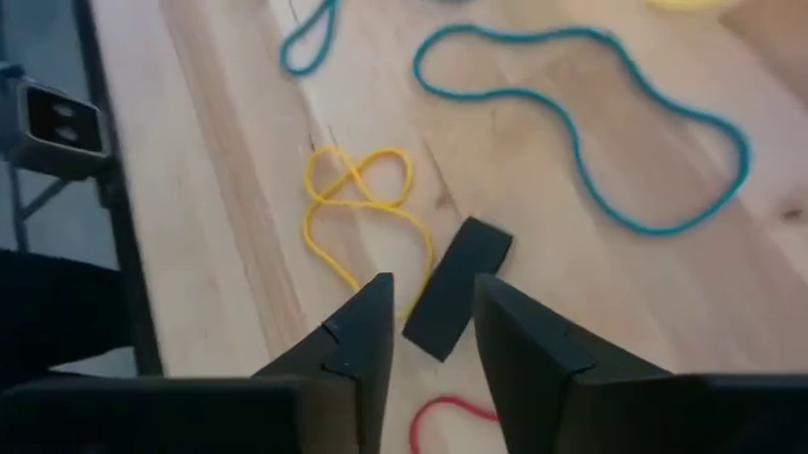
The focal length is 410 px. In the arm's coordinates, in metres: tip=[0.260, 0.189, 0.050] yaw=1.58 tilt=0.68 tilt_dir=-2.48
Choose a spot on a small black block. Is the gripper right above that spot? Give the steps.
Small black block: at (456, 286)
Going straight down, the gripper lands at: (496, 293)
Gap right in the image ≈ -0.012 m
Gap up in the image ≈ 0.003 m
Image right, in the arm's axes = (cos(yaw), sin(yaw)) = (cos(1.58), sin(1.58)) = (-0.009, 1.000)
Image up, in the arm's axes = (-sin(yaw), cos(yaw)) = (-1.000, -0.009)
Move = gap right · image right + gap up · image up = -0.012 · (-0.009, 1.000) + 0.003 · (-1.000, -0.009) = (-0.003, -0.012) m
New position = tip + move = (0.260, 0.189) + (-0.003, -0.012) = (0.257, 0.177) m
Distance to move = √((-0.003)² + (-0.012)²) = 0.012 m
Lined up (within 0.02 m)? 0.012 < 0.02, so yes
